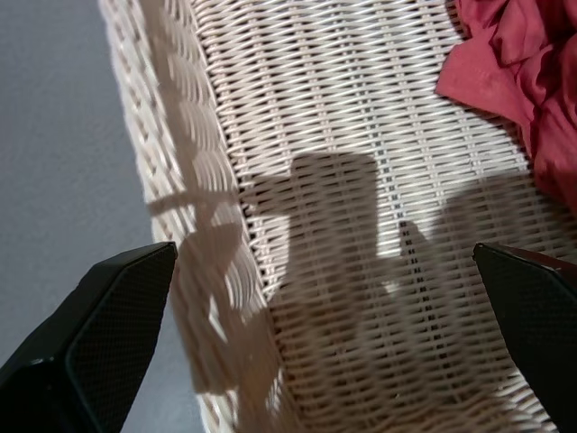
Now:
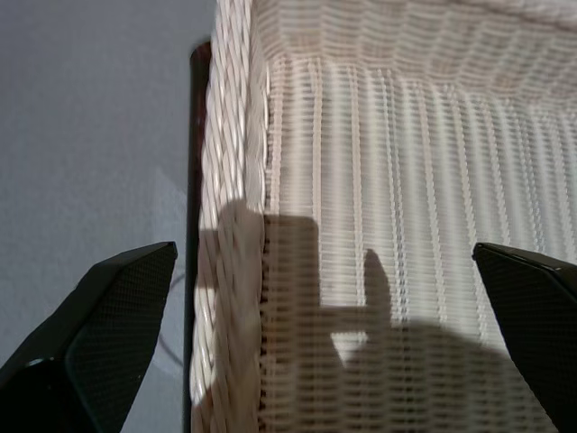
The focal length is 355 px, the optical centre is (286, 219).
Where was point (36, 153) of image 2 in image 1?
[57, 169]
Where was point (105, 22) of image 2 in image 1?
[65, 18]
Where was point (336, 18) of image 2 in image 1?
out of view
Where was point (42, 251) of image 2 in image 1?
[95, 252]
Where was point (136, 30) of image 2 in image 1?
[96, 15]
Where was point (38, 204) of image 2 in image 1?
[76, 213]
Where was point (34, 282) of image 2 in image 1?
hidden
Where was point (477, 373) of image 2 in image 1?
hidden
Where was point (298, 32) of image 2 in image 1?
out of view
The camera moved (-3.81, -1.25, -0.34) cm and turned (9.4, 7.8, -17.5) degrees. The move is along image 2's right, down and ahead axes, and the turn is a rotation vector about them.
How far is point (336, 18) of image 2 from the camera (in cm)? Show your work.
Same point in image 1: out of view, so can't triangulate
Depth ≈ 20.1 cm
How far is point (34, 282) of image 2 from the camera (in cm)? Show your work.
Same point in image 1: hidden, so can't triangulate
Depth ≈ 52.7 cm
